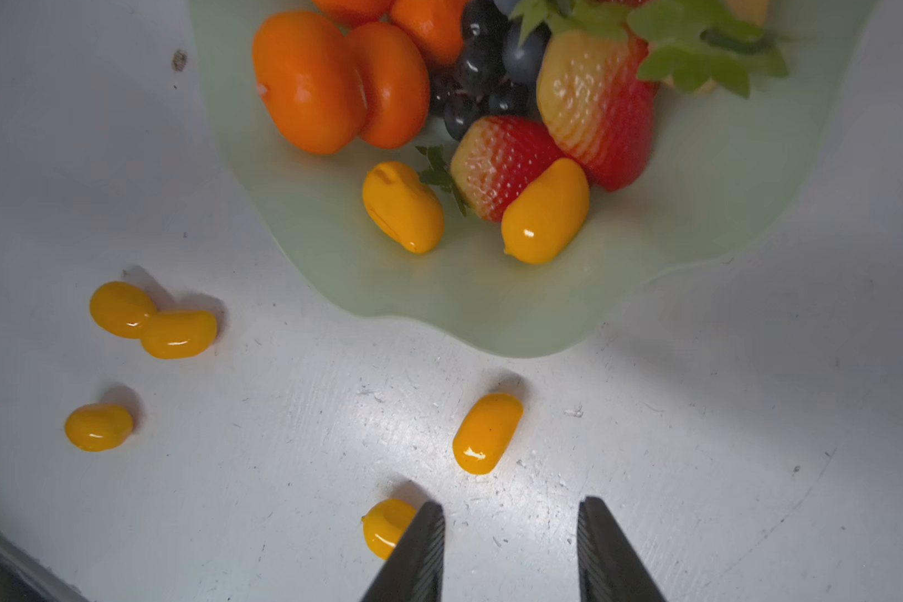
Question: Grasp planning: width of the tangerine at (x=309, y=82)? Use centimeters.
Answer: My estimate is 3.5 cm.

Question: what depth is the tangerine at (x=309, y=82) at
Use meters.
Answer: Around 0.128 m.

